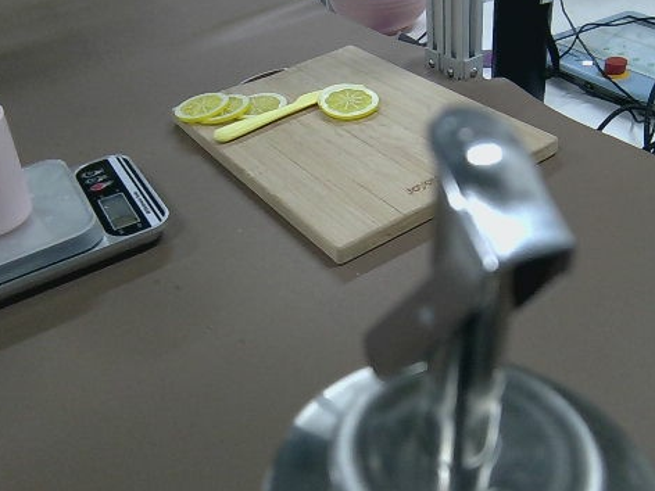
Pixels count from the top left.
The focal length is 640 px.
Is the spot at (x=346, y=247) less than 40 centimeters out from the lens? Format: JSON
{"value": false}
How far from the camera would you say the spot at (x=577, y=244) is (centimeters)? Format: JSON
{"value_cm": 46.7}
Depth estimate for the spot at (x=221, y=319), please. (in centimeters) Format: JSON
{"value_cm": 45.3}
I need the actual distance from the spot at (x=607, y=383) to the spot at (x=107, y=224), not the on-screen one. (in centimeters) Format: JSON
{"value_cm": 39.1}
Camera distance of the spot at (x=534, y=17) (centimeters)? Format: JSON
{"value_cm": 74.9}
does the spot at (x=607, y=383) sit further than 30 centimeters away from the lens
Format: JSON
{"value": true}
